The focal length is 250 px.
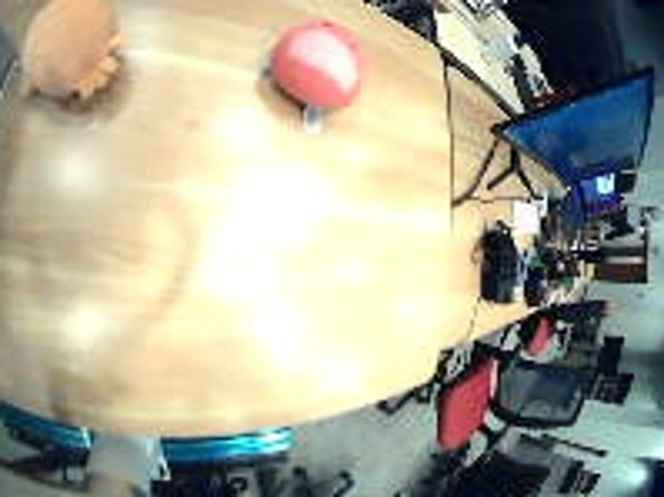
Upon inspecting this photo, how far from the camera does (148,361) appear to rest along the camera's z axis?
240mm

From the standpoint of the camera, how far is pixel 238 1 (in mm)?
240

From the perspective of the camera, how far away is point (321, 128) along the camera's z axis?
0.324m

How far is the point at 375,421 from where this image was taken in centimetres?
145.7

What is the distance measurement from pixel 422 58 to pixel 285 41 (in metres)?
0.365

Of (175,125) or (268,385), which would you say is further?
(268,385)

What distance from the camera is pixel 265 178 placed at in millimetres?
294

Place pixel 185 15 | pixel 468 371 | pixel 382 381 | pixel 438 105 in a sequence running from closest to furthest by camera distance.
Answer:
1. pixel 185 15
2. pixel 382 381
3. pixel 438 105
4. pixel 468 371

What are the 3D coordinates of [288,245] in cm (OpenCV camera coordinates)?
(-5.5, -0.3, 31.5)

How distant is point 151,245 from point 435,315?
0.470 meters

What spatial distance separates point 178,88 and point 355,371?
0.464m

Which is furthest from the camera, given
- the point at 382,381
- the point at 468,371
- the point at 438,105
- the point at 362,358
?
the point at 468,371

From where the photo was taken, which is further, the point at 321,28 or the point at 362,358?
the point at 362,358

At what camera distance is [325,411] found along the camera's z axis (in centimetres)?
35.9

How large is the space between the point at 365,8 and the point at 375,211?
1.341ft

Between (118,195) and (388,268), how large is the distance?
379 millimetres

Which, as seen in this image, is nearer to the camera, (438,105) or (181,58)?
(181,58)

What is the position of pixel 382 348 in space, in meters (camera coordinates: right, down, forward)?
(0.081, 0.166, 0.402)

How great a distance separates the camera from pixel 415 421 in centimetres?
165.8

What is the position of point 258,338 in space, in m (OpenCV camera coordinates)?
(-0.090, 0.114, 0.304)

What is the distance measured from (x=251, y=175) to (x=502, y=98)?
3.092ft

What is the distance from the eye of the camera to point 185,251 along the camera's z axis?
256 millimetres

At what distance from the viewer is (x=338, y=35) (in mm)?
228
